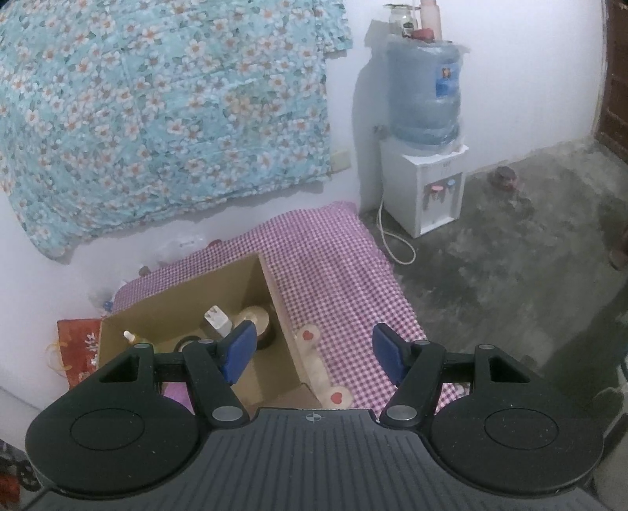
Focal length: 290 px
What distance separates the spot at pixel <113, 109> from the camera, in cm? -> 64.0
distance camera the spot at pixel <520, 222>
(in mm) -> 1085
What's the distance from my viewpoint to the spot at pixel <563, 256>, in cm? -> 91.9
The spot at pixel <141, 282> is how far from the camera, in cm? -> 58.5
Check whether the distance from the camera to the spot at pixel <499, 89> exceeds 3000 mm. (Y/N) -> N
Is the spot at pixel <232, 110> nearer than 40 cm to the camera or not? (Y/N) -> N
